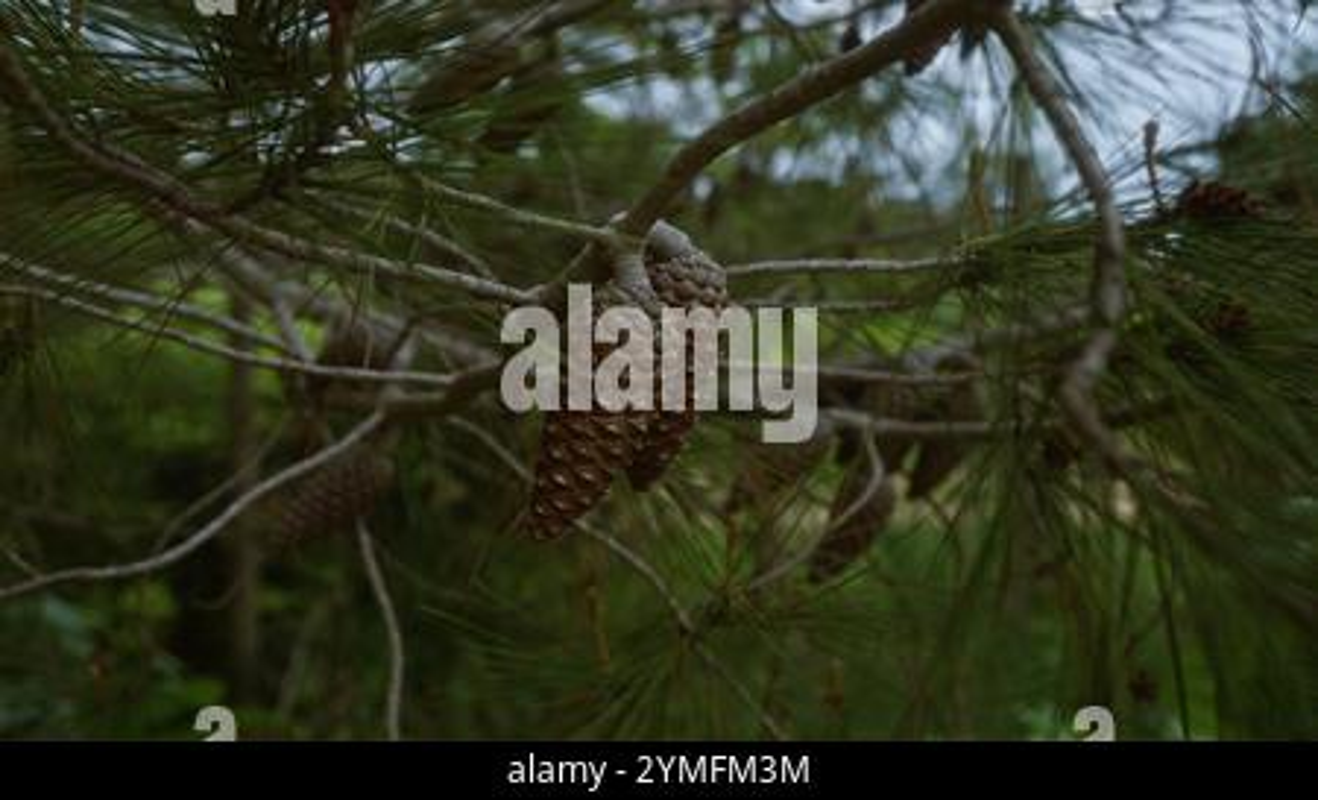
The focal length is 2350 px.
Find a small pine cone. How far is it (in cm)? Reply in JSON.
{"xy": [675, 423], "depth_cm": 83.8}
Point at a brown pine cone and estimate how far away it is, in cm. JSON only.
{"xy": [578, 458], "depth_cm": 80.6}
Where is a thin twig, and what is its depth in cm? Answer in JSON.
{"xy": [842, 268], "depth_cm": 87.4}
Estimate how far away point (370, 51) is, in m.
0.81
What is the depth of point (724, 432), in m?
1.07
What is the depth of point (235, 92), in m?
0.80
